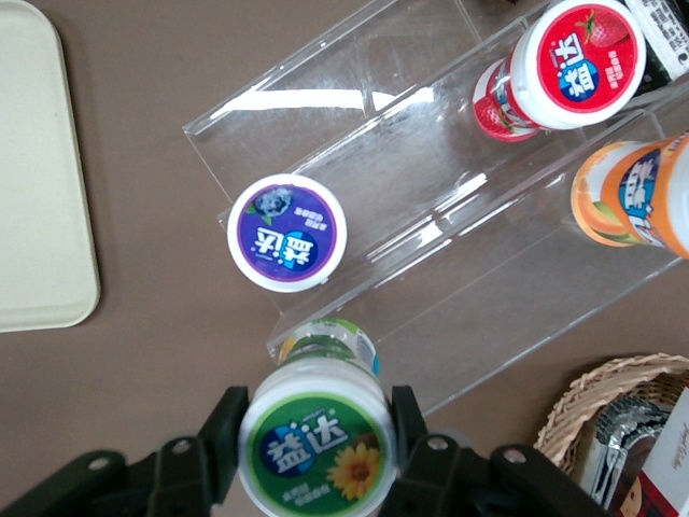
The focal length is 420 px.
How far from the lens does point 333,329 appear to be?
201mm

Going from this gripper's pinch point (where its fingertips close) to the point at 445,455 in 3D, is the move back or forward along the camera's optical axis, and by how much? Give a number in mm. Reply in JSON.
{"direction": "back", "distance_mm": 56}

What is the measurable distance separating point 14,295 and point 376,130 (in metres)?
0.346

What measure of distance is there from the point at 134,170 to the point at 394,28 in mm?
247

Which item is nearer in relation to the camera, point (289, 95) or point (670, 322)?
point (289, 95)

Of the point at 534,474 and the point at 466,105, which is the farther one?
the point at 466,105

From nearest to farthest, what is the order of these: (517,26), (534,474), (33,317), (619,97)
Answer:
(534,474), (619,97), (517,26), (33,317)

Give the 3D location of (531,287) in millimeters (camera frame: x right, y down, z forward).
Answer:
(99, 15, 226)

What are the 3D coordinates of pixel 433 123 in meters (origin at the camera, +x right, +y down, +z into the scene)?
(0.070, -0.113, 0.344)

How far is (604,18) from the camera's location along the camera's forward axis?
179 mm

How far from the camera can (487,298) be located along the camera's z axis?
231 millimetres

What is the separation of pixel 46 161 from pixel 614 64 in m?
0.407

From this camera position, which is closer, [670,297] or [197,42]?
[197,42]

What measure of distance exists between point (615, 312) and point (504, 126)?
0.760ft

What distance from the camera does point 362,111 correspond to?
344 mm

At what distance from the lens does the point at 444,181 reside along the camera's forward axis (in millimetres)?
351

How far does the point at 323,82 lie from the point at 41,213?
0.265m

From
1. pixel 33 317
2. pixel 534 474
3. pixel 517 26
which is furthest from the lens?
pixel 33 317

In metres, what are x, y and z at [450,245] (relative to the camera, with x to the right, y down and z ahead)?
(0.057, -0.008, 0.233)

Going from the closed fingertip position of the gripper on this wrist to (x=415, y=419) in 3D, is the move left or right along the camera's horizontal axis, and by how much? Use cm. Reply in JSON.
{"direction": "right", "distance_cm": 2.9}

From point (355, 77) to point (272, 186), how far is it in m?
0.198

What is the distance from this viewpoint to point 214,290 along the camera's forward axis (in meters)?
0.363

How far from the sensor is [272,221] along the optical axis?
0.187 metres

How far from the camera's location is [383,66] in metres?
0.339

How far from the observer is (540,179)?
0.215 m

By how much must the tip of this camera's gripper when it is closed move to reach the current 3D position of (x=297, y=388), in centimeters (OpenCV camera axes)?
(-0.7, -1.2, -2.2)

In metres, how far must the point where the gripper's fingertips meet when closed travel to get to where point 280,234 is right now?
0.076
